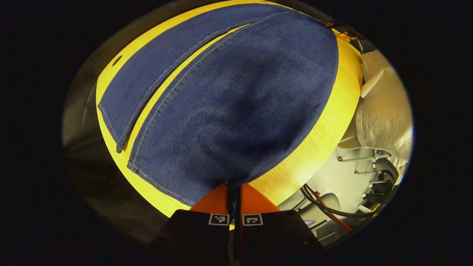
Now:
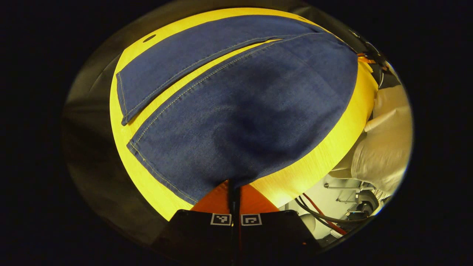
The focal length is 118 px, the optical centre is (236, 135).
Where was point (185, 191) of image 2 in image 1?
[189, 198]
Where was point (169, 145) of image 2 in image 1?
[161, 159]
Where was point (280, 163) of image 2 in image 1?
[270, 154]
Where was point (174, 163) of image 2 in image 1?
[171, 174]
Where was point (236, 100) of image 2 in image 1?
[207, 101]
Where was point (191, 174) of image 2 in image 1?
[188, 181]
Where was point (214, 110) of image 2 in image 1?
[189, 117]
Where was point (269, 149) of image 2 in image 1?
[254, 143]
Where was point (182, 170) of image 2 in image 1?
[180, 179]
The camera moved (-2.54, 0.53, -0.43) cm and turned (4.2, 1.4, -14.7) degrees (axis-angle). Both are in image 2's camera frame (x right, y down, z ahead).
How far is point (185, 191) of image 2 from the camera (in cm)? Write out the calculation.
Match in image 1: (189, 198)
Lens distortion: too large to triangulate
Depth: about 12.6 cm
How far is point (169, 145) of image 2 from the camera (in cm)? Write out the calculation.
Match in image 1: (161, 159)
Lens distortion: too large to triangulate
Depth: about 13.3 cm
